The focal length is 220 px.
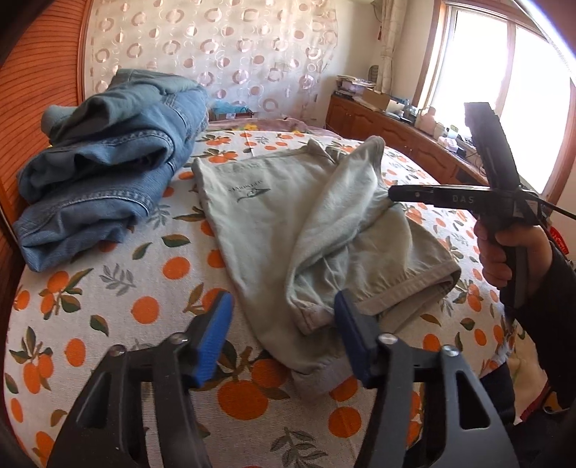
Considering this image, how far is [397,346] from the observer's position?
0.068 meters

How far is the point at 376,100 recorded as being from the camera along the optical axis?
1513mm

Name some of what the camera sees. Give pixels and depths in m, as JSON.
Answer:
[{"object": "wooden cabinet", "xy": [396, 126], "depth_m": 1.370}, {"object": "orange-print bedspread", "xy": [151, 310], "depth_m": 0.124}]

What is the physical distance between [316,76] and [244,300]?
90.18 inches

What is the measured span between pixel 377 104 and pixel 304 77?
0.739m

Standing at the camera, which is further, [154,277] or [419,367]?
[154,277]

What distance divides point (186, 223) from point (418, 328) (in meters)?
0.218

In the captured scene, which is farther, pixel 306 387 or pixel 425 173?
pixel 425 173

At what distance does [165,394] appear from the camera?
4.7cm

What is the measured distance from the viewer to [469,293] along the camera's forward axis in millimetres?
181

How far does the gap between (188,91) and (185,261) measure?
0.789ft

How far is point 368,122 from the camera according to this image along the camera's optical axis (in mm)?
1608

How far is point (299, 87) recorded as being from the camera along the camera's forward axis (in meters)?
1.753

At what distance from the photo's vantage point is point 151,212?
188mm

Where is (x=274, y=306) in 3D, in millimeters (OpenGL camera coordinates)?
(-5, -42, -139)

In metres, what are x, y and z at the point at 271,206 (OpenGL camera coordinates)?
(-0.011, 0.034, -0.216)

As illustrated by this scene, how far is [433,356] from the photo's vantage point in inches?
2.53

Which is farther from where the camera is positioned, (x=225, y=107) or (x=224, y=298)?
(x=225, y=107)
